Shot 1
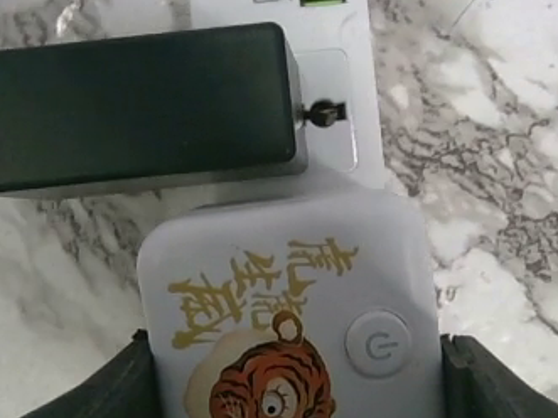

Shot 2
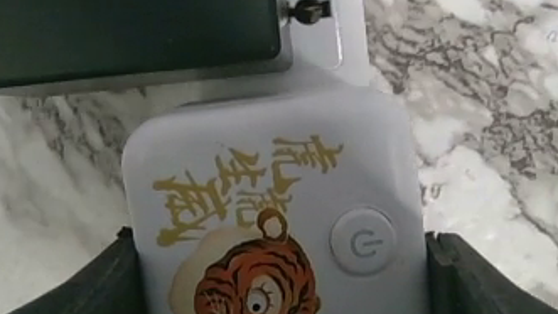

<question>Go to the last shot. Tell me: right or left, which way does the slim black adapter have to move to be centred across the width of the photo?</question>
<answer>Right.</answer>
